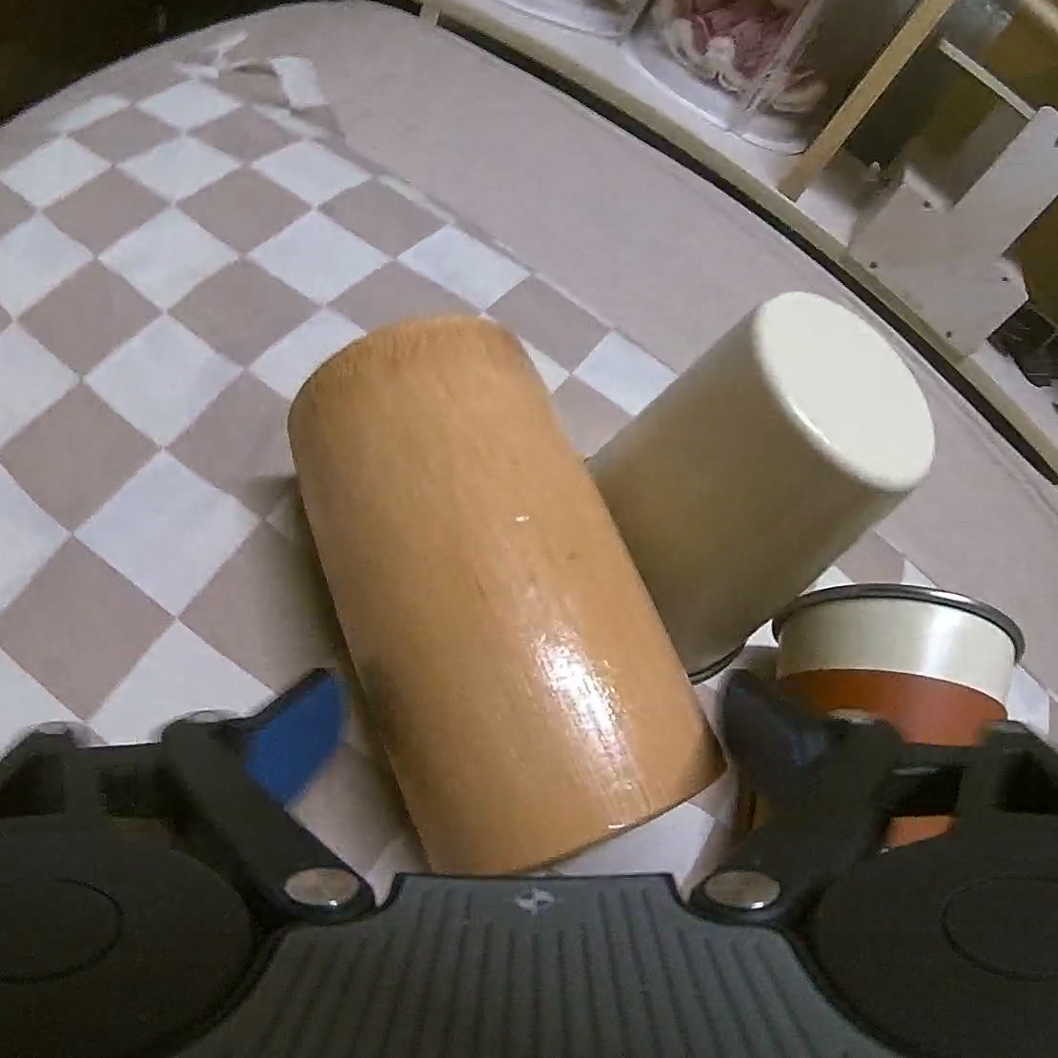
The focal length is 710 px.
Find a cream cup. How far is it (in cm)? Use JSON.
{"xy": [762, 476], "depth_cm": 15.2}
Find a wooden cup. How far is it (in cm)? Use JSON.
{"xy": [495, 581], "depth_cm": 13.8}
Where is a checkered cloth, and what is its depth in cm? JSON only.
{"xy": [87, 352], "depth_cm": 19.9}
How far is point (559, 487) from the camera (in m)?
0.153
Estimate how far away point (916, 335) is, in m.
0.525
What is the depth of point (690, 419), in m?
0.166
